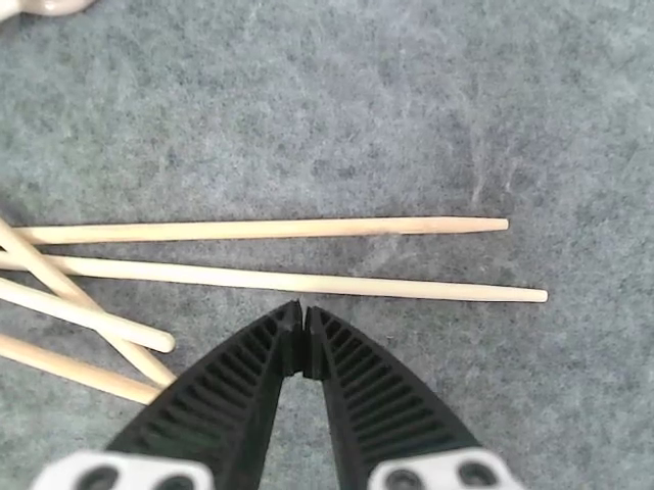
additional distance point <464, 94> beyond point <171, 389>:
2.7 in
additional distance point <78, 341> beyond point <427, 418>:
2.3 in
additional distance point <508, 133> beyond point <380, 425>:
3.0 in
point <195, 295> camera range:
5.9 in
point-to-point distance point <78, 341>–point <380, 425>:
4.2 in
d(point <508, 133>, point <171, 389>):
5.3 in
